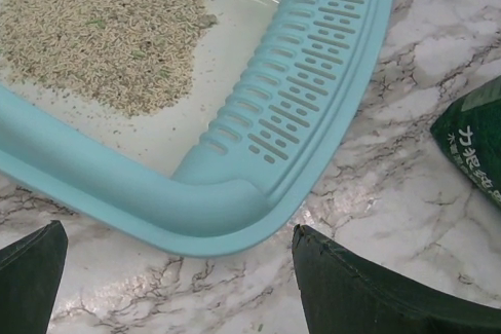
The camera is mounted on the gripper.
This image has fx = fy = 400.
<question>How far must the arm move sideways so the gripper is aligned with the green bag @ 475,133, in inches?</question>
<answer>10 inches to the right</answer>
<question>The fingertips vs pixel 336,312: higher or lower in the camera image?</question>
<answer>higher</answer>
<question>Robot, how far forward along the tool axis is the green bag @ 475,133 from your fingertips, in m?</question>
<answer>0.17 meters</answer>
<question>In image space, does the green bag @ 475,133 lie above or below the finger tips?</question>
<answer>above</answer>
